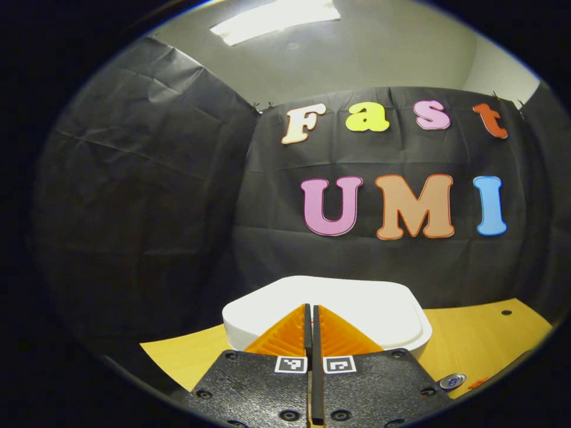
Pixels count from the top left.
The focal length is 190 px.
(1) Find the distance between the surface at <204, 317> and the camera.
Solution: Approximately 78.8 centimeters.
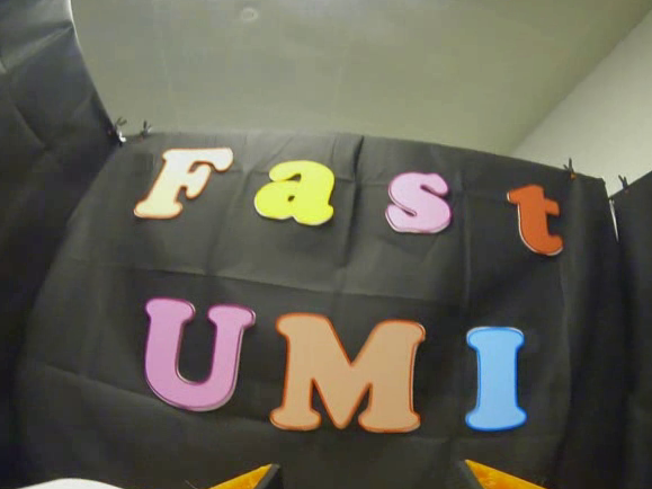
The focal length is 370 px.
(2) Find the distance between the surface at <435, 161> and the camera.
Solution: Approximately 102.0 centimeters.
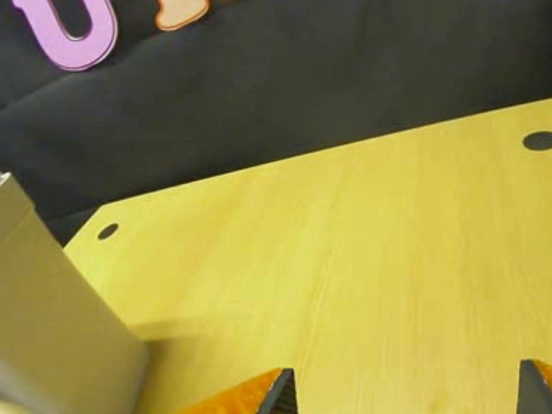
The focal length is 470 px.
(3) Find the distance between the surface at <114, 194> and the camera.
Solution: Approximately 111.2 centimeters.
